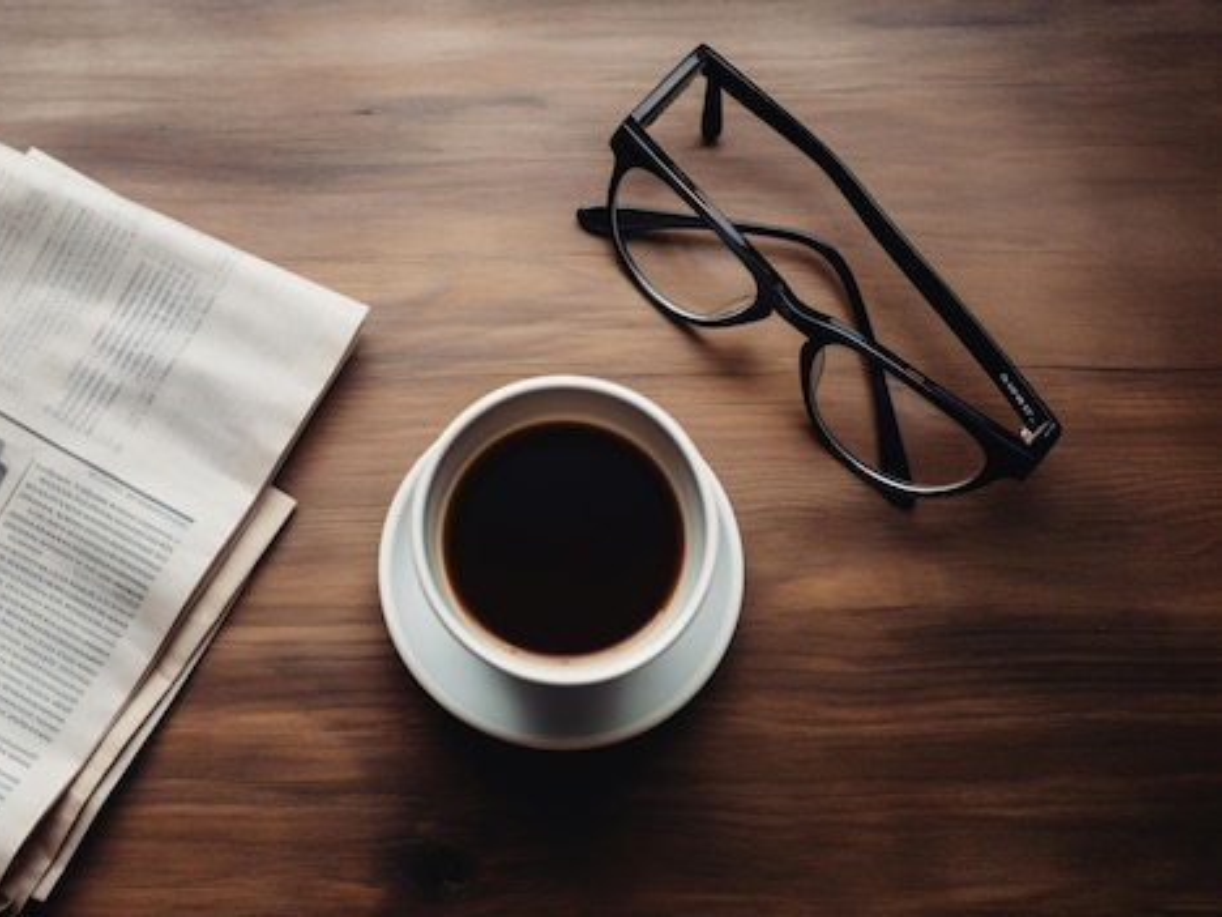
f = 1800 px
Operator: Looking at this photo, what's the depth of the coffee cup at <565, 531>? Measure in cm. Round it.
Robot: 48 cm.
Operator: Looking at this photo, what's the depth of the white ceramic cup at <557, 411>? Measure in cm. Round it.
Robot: 46 cm.
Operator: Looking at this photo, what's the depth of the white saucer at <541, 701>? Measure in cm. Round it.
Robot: 47 cm.
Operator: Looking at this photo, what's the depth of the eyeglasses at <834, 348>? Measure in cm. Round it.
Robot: 50 cm.
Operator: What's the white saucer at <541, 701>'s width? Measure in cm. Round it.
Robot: 8 cm.
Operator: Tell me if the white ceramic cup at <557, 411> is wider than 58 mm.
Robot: Yes.
